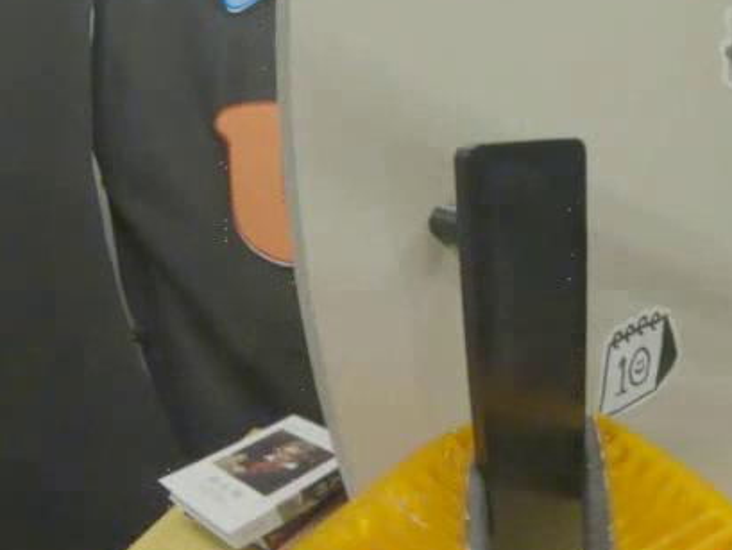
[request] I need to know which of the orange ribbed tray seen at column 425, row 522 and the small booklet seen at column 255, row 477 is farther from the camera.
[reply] The small booklet.
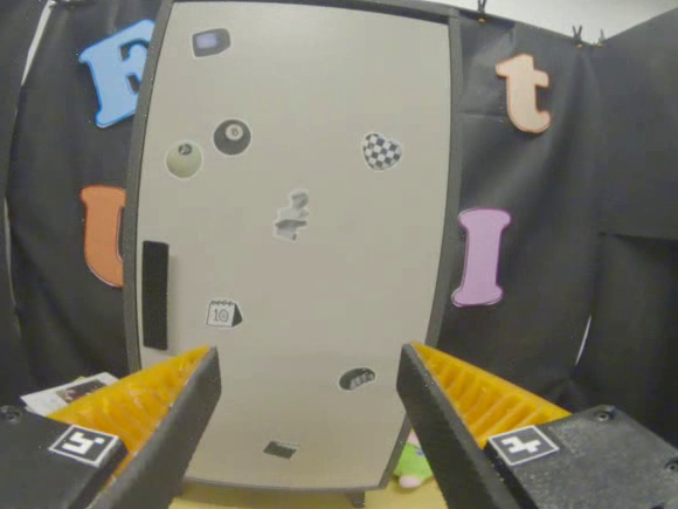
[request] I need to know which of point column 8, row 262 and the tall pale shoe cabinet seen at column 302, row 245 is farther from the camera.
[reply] Point column 8, row 262.
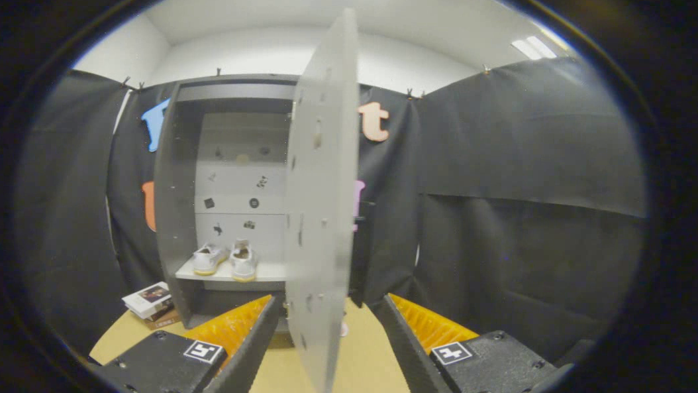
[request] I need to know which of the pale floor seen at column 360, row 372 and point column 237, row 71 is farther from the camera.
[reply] Point column 237, row 71.
